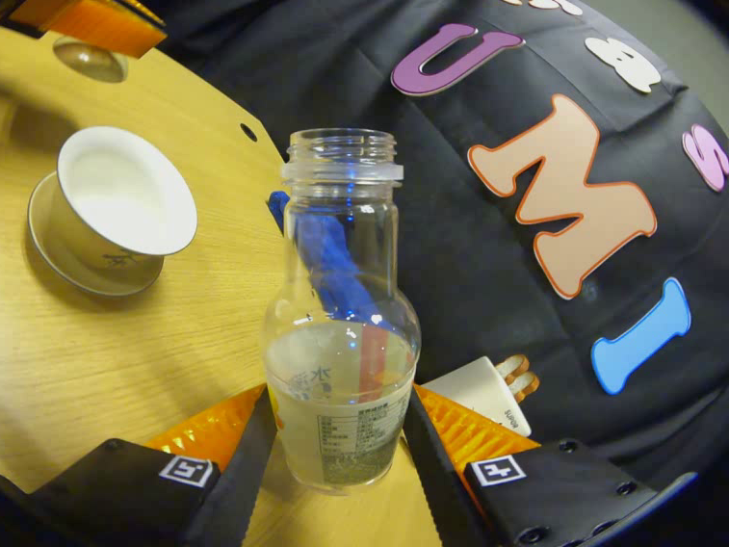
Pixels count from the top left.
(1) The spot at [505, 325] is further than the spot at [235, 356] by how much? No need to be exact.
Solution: It's 321 millimeters farther away.
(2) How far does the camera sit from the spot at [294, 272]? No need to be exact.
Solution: Looks like 91 millimeters.
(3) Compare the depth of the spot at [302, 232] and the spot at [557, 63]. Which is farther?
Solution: The spot at [557, 63] lies farther out.
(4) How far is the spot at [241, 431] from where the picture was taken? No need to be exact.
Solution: Estimated at 89 millimeters.
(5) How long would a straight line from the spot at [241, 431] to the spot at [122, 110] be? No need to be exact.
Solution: 405 millimeters or so.
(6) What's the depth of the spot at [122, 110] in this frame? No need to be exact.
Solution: Close to 232 millimeters.
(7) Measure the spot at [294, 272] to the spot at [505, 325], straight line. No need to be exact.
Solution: Approximately 545 millimeters.
